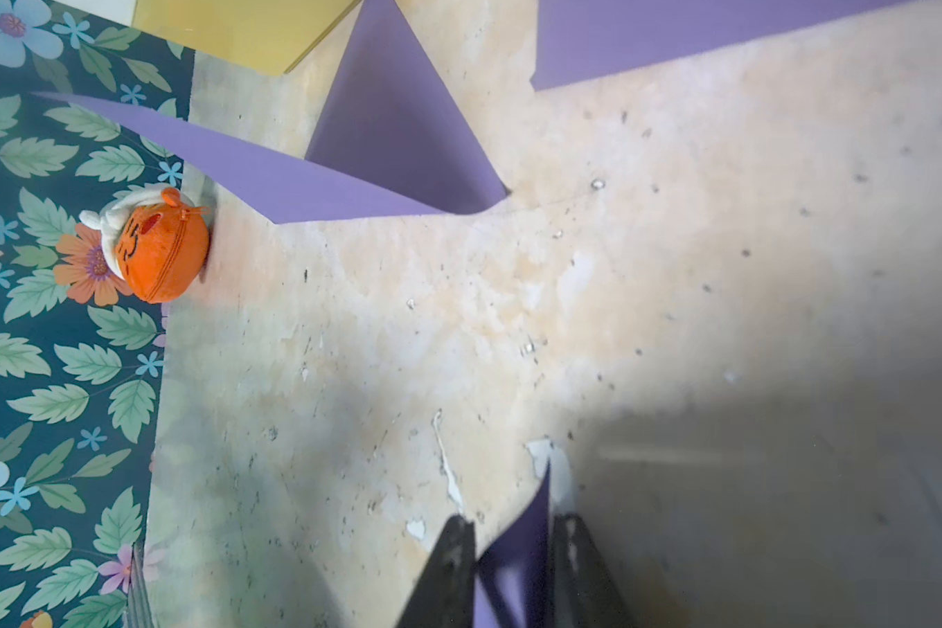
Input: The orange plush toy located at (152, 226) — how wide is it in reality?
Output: 9.7cm
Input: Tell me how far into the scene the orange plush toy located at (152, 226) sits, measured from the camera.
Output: 39.9cm
